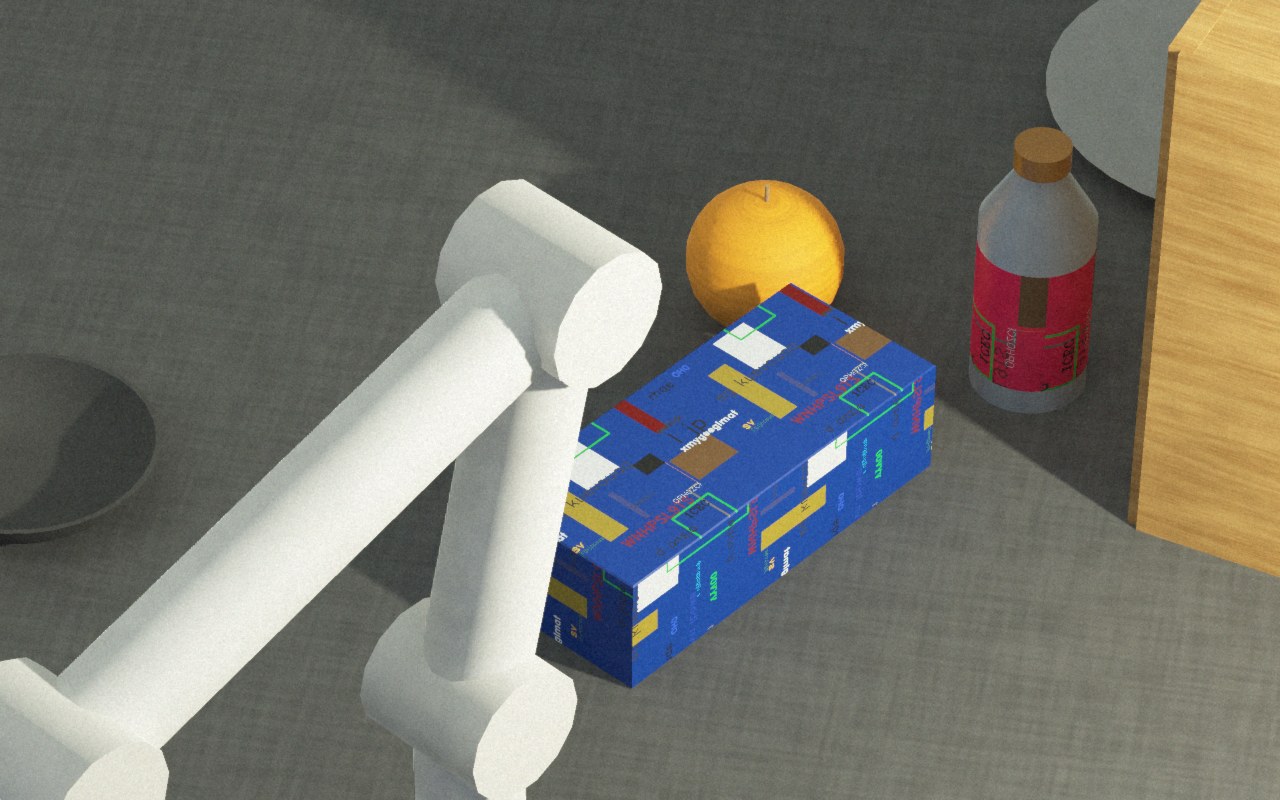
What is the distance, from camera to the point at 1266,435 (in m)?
2.865

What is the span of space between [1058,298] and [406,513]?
1.160ft

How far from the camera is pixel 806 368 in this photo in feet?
9.620

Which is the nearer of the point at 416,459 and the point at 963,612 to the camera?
the point at 416,459

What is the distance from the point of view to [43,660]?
2.862m

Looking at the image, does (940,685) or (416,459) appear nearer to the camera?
(416,459)

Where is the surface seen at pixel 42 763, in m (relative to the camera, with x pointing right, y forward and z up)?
(-0.241, 2.317, -0.146)

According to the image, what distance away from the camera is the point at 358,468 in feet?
7.874

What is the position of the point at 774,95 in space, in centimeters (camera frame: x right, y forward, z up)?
(7.5, 321.8, 17.0)

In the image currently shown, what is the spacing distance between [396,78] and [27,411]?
13.88 inches

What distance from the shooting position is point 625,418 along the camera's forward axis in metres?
2.901

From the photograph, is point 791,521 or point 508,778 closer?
point 508,778

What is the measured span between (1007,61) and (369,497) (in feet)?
3.056

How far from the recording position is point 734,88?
3.223 metres

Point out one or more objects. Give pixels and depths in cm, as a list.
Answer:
- bottle [1034, 280]: 295.4 cm

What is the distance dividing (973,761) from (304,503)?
0.538 meters

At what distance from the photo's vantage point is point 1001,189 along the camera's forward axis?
9.691ft

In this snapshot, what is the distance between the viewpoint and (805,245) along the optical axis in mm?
3011
